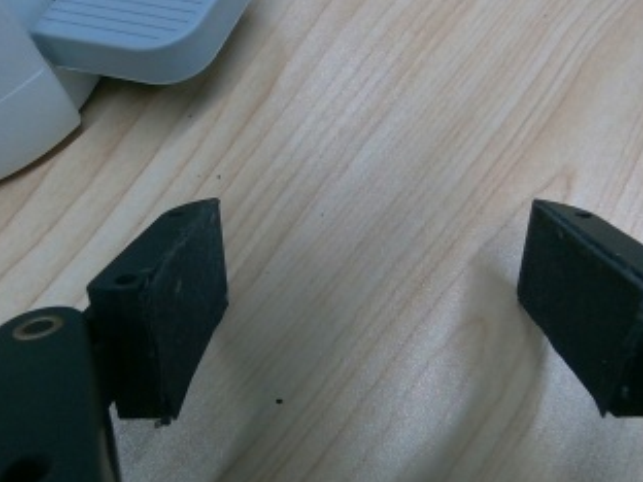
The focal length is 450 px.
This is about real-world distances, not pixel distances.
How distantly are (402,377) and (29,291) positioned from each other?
0.088 m

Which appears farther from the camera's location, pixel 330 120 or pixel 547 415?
pixel 330 120

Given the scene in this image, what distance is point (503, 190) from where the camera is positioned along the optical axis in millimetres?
115

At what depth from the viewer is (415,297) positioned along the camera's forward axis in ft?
0.338

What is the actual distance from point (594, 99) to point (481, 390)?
9.3 centimetres

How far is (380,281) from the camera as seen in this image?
0.345ft

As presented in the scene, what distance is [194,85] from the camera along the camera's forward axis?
133 millimetres

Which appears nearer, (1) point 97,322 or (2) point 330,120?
(1) point 97,322

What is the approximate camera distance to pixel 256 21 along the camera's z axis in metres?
0.145

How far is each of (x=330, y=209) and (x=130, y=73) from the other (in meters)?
0.056

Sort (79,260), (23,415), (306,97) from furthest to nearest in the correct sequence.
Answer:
1. (306,97)
2. (79,260)
3. (23,415)

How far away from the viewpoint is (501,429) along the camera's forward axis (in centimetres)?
9.0

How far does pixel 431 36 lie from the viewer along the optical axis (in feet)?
0.460

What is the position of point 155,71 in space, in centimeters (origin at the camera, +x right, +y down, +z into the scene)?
(-3.8, -3.9, 10.4)

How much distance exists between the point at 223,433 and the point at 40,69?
9.1 cm

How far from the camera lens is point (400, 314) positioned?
10.1 cm

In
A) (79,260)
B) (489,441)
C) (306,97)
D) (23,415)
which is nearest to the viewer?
(23,415)

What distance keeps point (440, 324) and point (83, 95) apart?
11.0 cm

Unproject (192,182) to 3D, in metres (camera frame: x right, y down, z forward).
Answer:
(-0.033, -0.015, 0.119)

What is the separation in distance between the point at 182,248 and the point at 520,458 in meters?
0.077

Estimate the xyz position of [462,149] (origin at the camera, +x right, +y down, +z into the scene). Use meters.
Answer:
(0.039, -0.025, 0.121)

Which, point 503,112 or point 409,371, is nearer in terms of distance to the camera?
point 409,371

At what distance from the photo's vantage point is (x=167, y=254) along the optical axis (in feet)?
0.241
